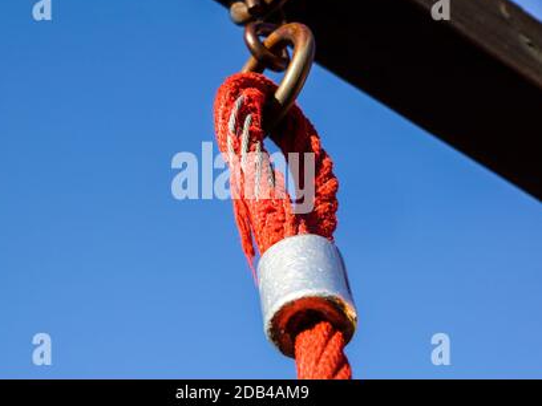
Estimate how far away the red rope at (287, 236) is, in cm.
59.3
